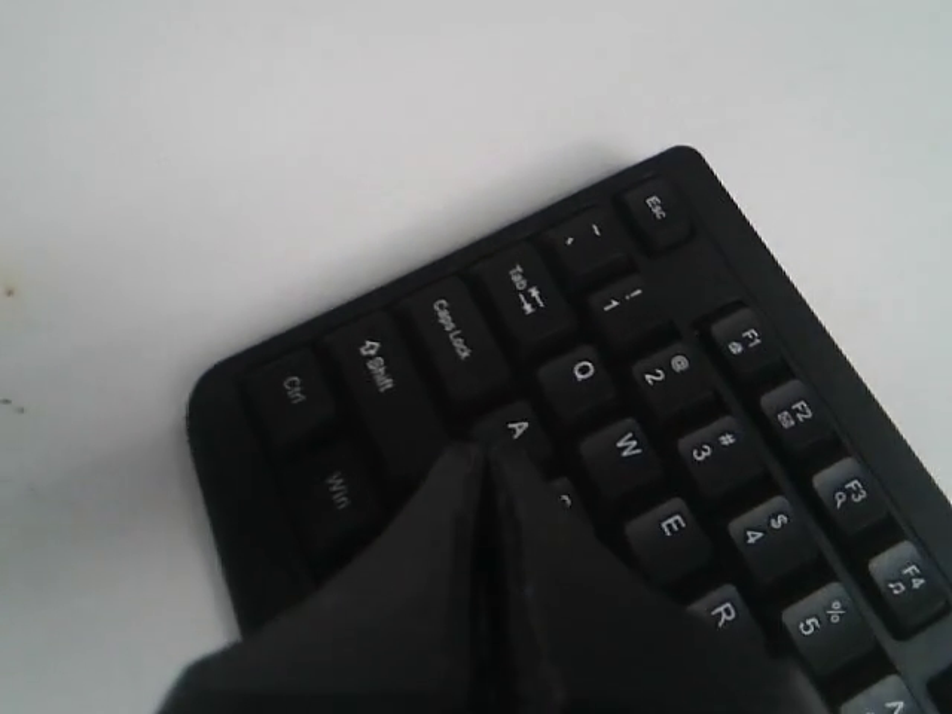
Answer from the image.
In the wrist cam view, is the keyboard at (x=622, y=333) up or down from where the gripper points, and by how much? Give it in cm. -> 1.4 cm up
If I'm looking through this camera, how far away is the keyboard at (x=622, y=333)? Give it in cm. -> 16.6 cm
Which side would I find the keyboard at (x=622, y=333) on relative to my fingers, left or right? -> right
